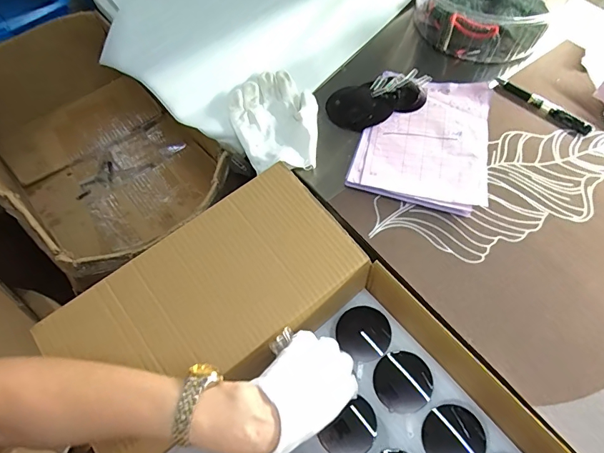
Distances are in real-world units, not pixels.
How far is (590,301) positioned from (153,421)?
1.422ft

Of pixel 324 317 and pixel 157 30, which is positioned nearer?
pixel 324 317

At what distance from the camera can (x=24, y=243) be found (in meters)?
0.964

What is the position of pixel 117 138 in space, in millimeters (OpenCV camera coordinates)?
(-319, -151, 713)

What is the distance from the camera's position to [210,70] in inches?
22.17

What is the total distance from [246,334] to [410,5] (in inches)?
24.02

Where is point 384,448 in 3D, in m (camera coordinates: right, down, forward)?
(0.087, 0.233, 0.433)

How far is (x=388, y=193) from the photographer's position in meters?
0.493

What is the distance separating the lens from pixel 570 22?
0.603 m

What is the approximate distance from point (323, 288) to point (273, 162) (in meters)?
0.168

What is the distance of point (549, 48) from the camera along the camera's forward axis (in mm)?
638

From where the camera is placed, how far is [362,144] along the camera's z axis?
1.744ft

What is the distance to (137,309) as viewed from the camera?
425 mm

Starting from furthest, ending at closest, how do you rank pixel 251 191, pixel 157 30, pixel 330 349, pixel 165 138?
pixel 165 138
pixel 157 30
pixel 251 191
pixel 330 349

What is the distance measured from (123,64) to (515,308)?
57.1 centimetres

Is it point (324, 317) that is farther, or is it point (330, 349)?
point (324, 317)

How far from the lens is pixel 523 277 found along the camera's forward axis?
44.4 cm

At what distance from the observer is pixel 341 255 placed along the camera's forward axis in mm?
444

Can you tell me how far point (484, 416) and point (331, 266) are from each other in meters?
0.231

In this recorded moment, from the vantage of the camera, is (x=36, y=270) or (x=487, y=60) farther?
(x=36, y=270)

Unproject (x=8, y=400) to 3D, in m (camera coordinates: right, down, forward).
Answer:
(-0.211, 0.125, 0.297)

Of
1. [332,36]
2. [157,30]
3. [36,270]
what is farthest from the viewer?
[36,270]

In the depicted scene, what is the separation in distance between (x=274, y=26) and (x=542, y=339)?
53.4 centimetres
